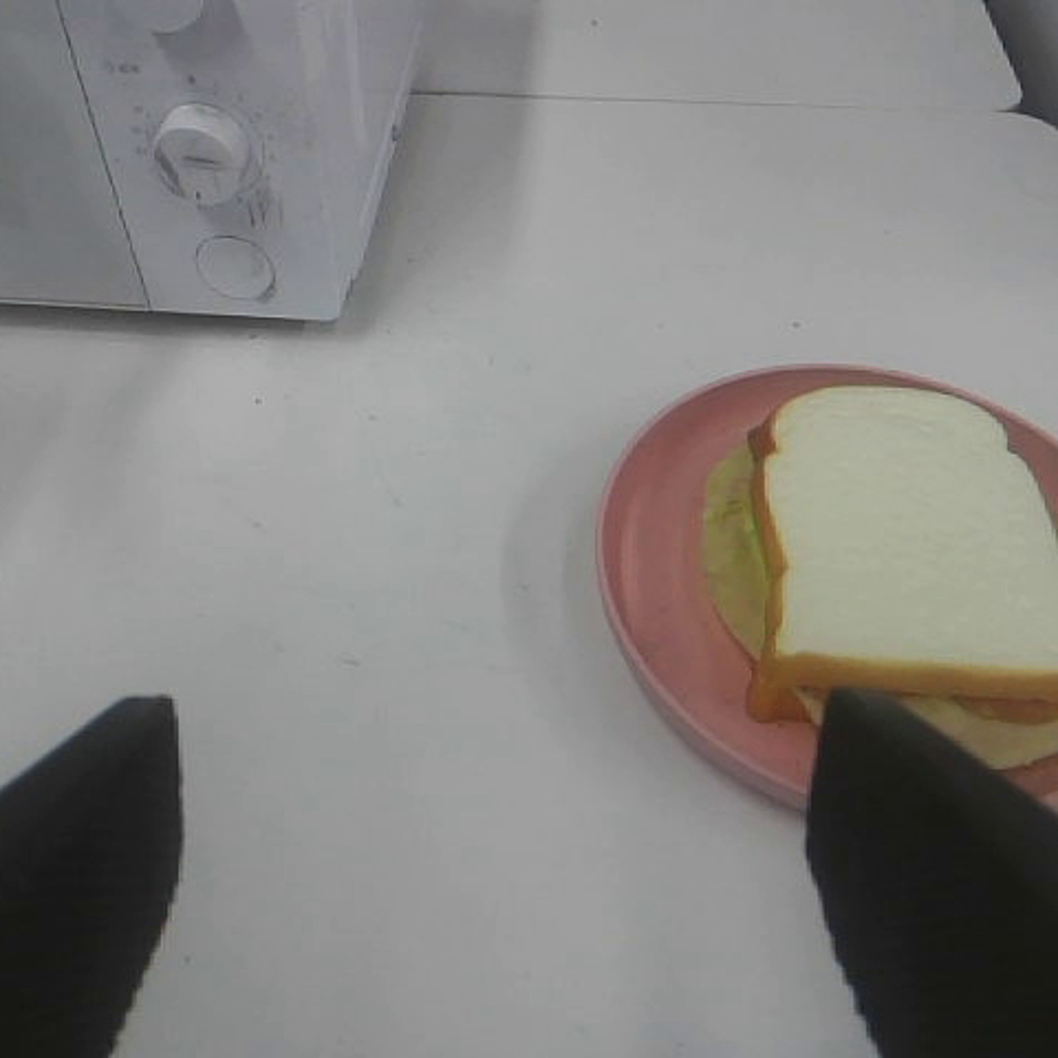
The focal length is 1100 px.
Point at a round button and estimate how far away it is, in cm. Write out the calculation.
Pixel: (234, 265)
Opposite edges: (199, 267), (272, 267)
Span in pixels = 272 − 199 = 73 px
True span ≈ 3.4 cm
Distance = focal length × true span / span in pixels = 1100 × 3.4 / 73 = 51.2 cm
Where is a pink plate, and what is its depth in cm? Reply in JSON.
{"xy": [695, 671], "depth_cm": 40.9}
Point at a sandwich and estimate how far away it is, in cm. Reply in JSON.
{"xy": [884, 552], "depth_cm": 38.8}
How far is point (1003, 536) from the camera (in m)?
0.39
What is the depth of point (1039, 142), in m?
0.67
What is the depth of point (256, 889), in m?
0.36
